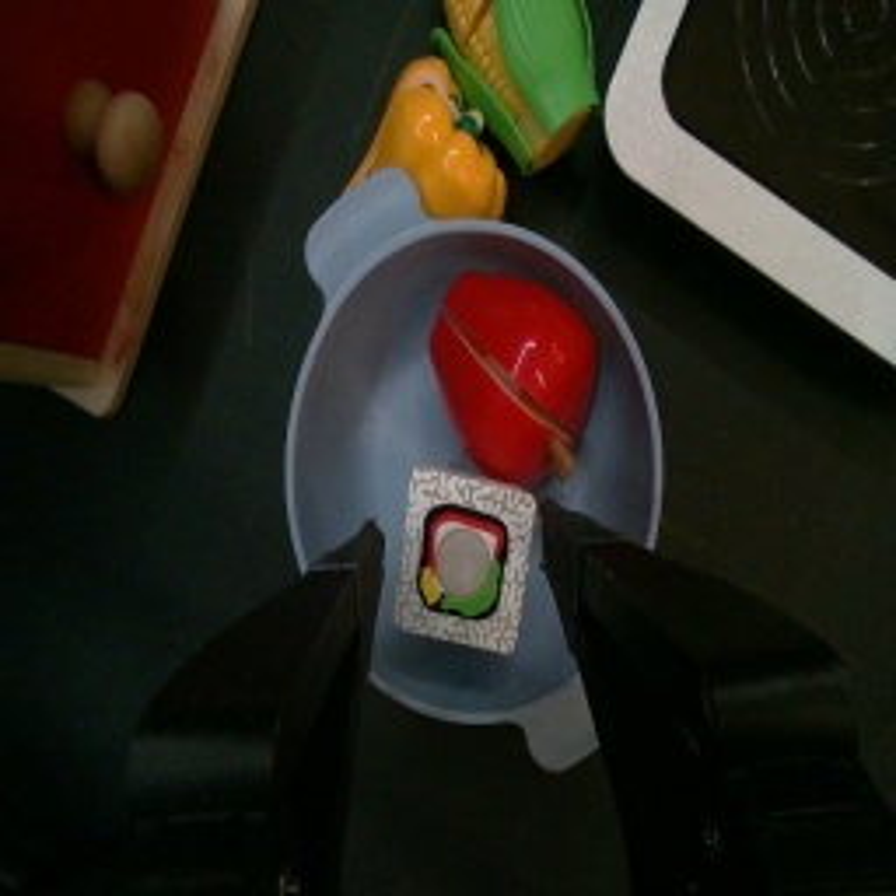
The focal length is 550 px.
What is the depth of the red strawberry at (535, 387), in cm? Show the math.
Actual span ≈ 5.4 cm
Opposite edges: (433, 349), (590, 408)
Span in the image = √((590 − 433)² + (408 − 349)²) = 168 px
Depth = focal length × actual span / span in the image = 550 × 5.4 / 168 = 17.7 cm
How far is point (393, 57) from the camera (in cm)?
21.2
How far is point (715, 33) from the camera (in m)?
0.182
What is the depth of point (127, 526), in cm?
22.6
